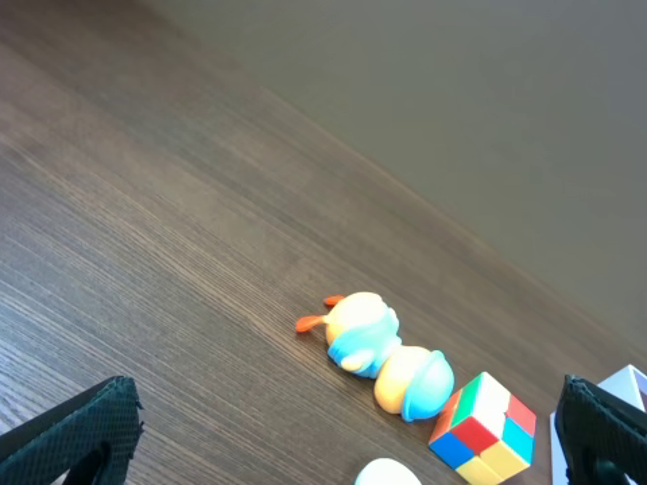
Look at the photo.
Input: What's the distance to the blue-yellow duck toy located at column 382, row 353 from the camera position, in cm? Tell me briefly.
Output: Maybe 31.0 centimetres.
Input: What's the distance to the colour cube located at column 487, row 427 from the camera position, in cm? Tell me briefly.
Output: Maybe 27.9 centimetres.
Input: What's the distance to the surface at column 235, row 39 from the camera position, in cm? Tell me briefly.
Output: Maybe 62.3 centimetres.
Input: What's the distance to the surface at column 364, row 24 from the camera position, in cm? Tell me briefly.
Output: Maybe 55.5 centimetres.
Input: What's the distance to the surface at column 119, row 260 from the camera position, in cm? Tell me briefly.
Output: Maybe 29.9 centimetres.
Input: What's the distance to the surface at column 59, row 119 from the camera position, in cm? Tell me briefly.
Output: Maybe 37.1 centimetres.
Input: Depth to the surface at column 576, row 433, please. (in cm) Tell me briefly.
Output: It's about 8.5 centimetres away.
